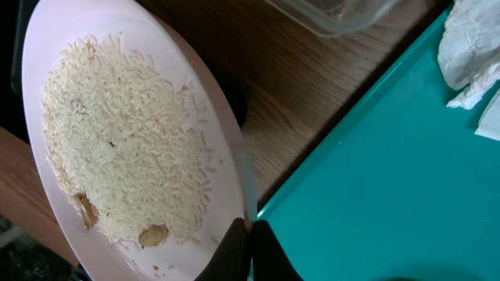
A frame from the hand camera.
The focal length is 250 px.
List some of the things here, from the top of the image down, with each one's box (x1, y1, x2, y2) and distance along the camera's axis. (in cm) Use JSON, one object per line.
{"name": "crumpled white tissue", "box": [438, 0, 500, 109], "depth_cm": 17.7}
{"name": "teal tray", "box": [259, 11, 500, 281], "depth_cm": 23.5}

